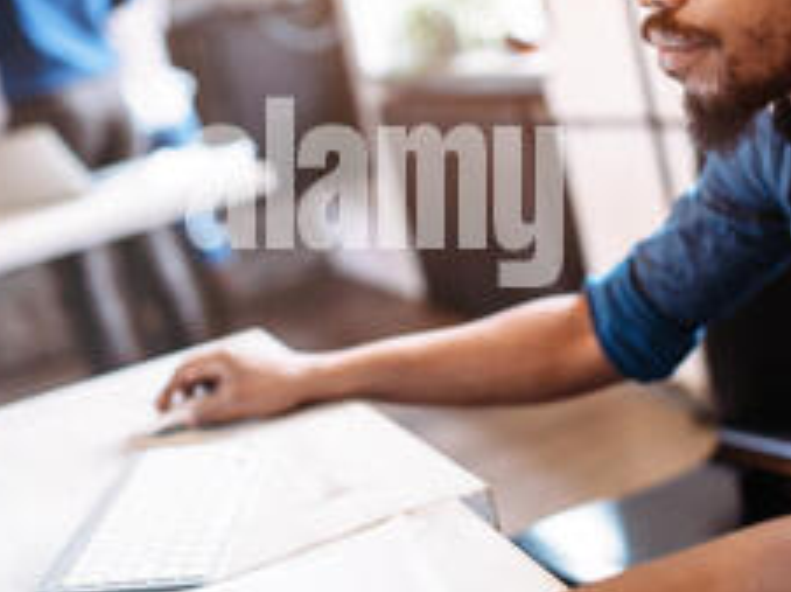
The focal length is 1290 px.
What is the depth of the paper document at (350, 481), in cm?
115.9
